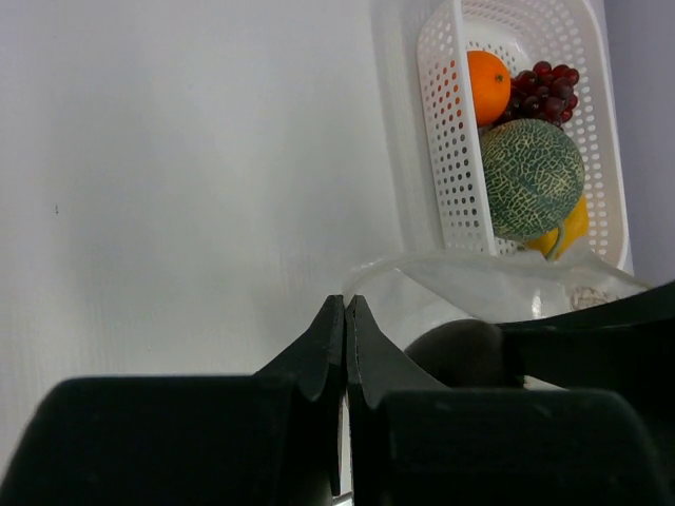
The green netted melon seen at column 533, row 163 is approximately 8.7 cm in width.
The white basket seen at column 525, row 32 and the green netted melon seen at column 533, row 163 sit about 25.5 cm from each other.
